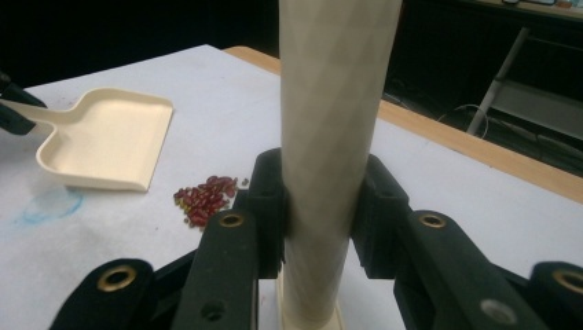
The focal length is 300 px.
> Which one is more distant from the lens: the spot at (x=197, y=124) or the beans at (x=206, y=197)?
the spot at (x=197, y=124)
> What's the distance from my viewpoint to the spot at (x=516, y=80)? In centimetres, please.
about 134.1 centimetres
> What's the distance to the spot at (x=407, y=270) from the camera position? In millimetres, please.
about 72 millimetres
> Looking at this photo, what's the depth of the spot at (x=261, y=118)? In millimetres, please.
about 432 millimetres
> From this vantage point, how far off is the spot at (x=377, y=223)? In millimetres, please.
about 78 millimetres
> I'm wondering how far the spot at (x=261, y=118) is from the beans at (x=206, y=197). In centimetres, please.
about 16.7 centimetres
